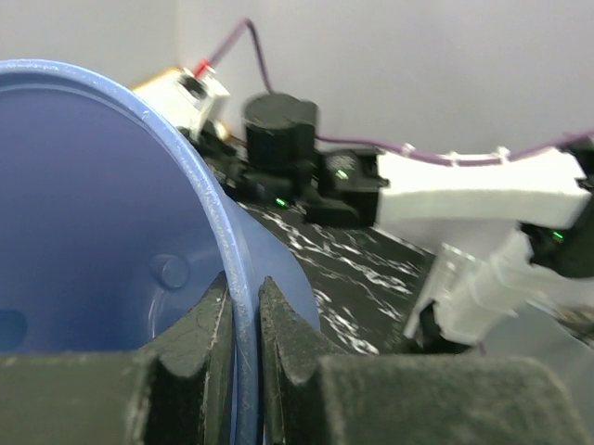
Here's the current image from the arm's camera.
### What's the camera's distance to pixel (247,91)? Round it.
92 cm

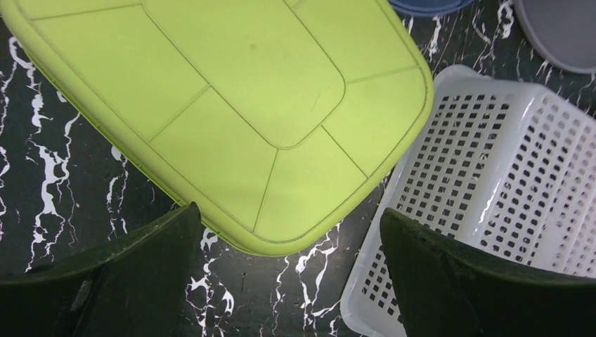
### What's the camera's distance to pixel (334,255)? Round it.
35 cm

